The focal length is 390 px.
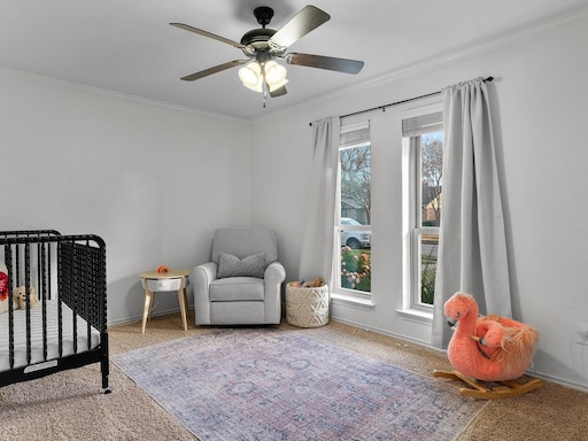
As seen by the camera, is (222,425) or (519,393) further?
(519,393)

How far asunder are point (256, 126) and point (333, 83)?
1524mm

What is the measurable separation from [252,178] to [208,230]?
0.90 meters

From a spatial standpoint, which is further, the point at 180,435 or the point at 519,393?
the point at 519,393

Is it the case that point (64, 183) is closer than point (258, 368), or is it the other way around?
point (258, 368)

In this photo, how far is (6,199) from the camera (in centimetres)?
322

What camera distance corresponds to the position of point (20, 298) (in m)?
2.79

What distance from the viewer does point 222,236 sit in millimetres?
4486

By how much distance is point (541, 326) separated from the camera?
110 inches

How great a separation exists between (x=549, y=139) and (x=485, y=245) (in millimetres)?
821

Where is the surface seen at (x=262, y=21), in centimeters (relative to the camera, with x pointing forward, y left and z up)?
(243, 20, 126)

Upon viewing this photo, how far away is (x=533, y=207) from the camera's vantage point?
9.16ft

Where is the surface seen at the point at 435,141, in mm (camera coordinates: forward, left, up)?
(3483, -1236, 691)

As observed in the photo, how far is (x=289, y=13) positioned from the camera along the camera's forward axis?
2.43 meters

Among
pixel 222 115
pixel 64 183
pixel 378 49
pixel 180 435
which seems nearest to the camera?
pixel 180 435

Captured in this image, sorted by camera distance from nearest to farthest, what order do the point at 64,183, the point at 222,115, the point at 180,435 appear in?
1. the point at 180,435
2. the point at 64,183
3. the point at 222,115

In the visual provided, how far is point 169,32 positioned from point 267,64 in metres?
0.82

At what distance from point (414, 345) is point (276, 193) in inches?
89.7

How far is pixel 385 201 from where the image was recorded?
367 cm

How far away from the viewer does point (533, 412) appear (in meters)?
2.32

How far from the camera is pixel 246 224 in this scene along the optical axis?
5.08 m

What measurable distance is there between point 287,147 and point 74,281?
2.71 m

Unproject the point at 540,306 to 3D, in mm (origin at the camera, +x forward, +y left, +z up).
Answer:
(2789, -1680, -583)
